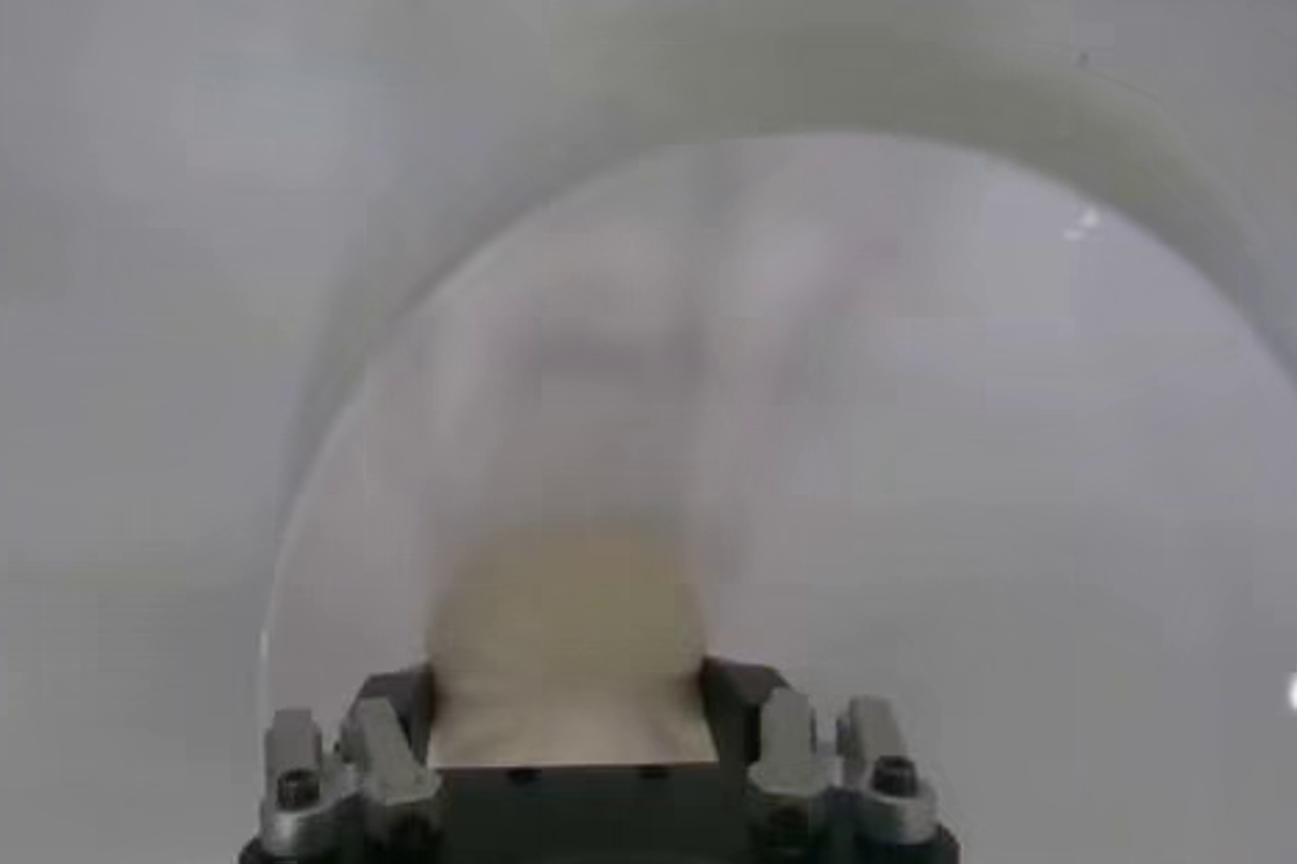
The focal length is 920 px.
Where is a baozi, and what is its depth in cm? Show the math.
Position in the image: (567, 629)
Opposite edges: (429, 645), (704, 645)
Size in pixels = 704 - 429 = 275 px
Actual size ≈ 7.1 cm
Distance = focal length × actual size / size in pixels = 920 × 7.1 / 275 = 23.8 cm
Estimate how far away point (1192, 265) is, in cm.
28.6
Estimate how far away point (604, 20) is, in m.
0.29
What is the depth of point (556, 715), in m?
0.23
